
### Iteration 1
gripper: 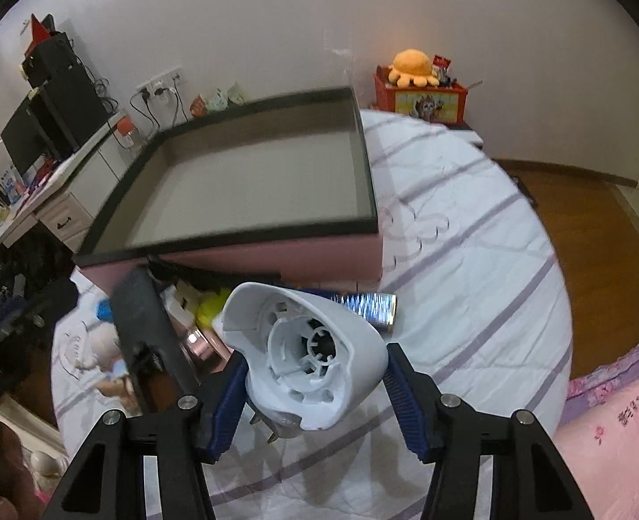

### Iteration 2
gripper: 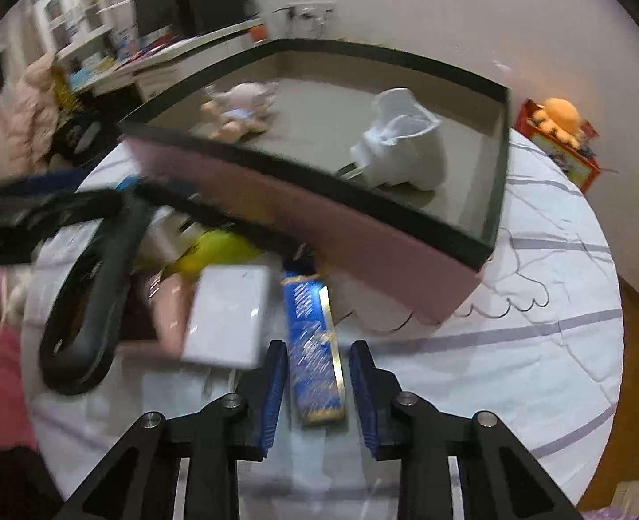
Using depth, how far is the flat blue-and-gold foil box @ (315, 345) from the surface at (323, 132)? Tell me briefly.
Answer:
I get 17.5 cm.
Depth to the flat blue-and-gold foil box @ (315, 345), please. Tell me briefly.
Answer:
Depth: 11.0 cm.
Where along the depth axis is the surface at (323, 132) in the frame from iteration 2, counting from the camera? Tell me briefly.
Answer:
Maybe 21.2 cm.
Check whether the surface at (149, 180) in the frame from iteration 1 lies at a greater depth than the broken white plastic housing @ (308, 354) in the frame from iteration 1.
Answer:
yes
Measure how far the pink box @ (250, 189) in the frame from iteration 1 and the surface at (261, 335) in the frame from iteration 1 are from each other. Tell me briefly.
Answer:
Just about 19.9 cm.
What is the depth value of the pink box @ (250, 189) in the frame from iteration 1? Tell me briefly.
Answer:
About 27.0 cm.
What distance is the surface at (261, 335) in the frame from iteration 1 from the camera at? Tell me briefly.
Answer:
It's 10.6 cm away.
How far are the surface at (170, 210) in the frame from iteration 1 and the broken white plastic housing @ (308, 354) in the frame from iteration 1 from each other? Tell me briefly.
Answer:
Around 26.0 cm.
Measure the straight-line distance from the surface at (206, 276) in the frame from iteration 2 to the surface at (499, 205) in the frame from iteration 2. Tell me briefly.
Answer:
It's about 13.6 cm.
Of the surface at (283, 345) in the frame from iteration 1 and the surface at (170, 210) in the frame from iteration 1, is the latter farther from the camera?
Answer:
yes
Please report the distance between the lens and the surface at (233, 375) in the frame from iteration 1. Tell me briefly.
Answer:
Around 8.8 cm.
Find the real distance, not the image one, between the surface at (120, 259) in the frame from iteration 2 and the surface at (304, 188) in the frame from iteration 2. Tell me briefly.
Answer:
Straight line: 8.1 cm.
